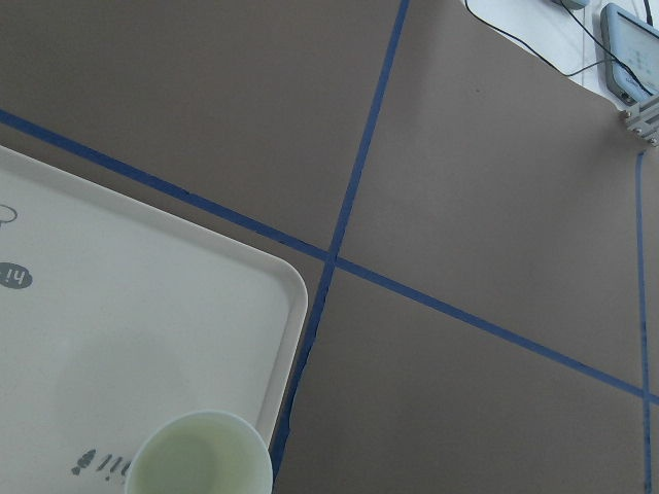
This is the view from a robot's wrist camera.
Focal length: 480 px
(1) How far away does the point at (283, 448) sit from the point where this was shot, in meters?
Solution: Roughly 0.358 m
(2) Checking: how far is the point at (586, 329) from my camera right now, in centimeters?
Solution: Roughly 52.7 cm
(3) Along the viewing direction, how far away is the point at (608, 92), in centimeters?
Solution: Roughly 89.1 cm
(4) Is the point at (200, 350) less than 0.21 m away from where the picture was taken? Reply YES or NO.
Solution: NO
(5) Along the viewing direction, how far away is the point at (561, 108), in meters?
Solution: Roughly 0.634 m
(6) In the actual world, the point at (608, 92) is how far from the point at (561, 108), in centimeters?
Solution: Roughly 35.0 cm
